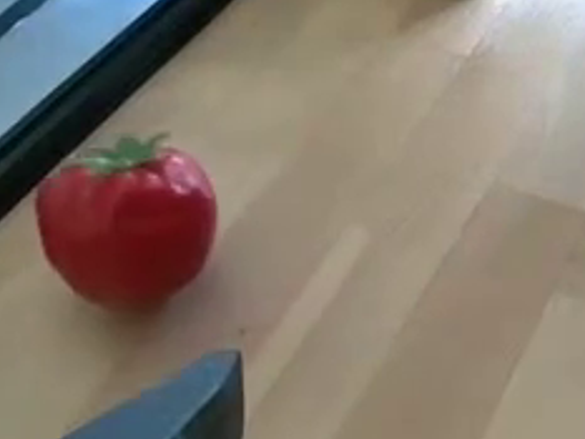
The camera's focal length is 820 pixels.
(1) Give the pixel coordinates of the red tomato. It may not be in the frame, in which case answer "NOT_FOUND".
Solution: column 129, row 227
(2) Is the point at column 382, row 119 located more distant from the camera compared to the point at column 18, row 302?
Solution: yes
